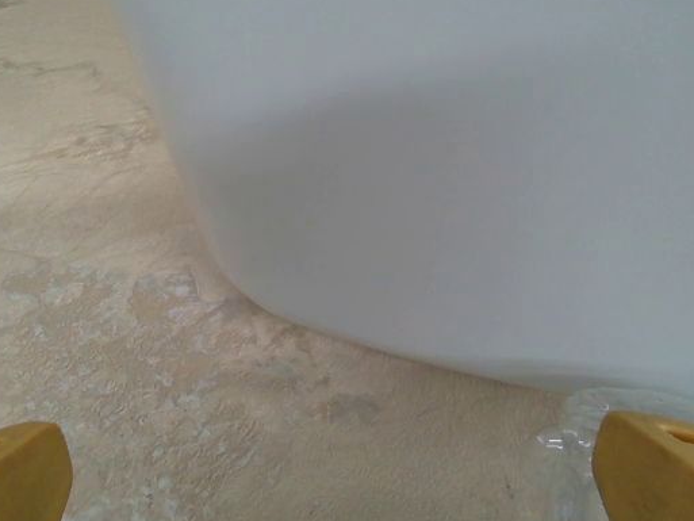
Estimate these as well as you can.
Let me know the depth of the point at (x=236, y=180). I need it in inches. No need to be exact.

5 in

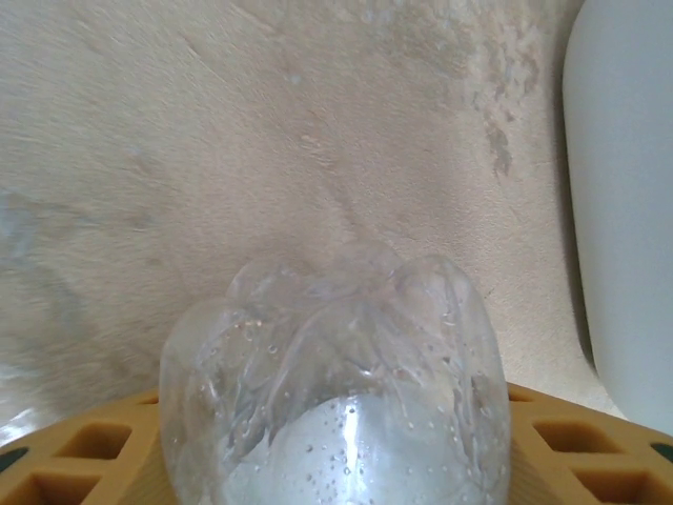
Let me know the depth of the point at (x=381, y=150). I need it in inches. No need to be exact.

5 in

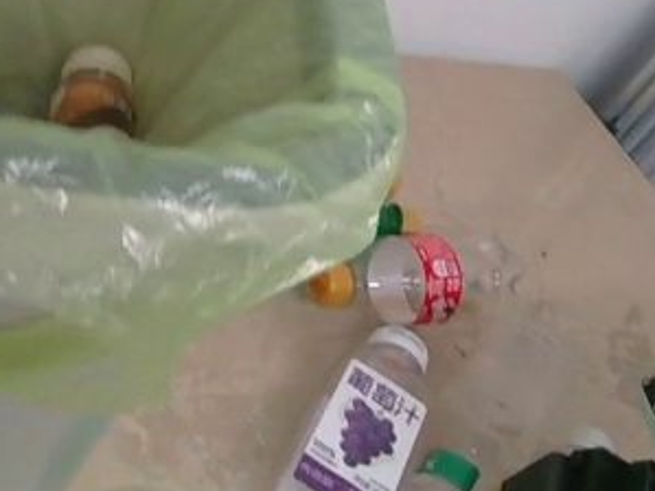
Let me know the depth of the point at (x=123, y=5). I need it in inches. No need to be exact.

14 in

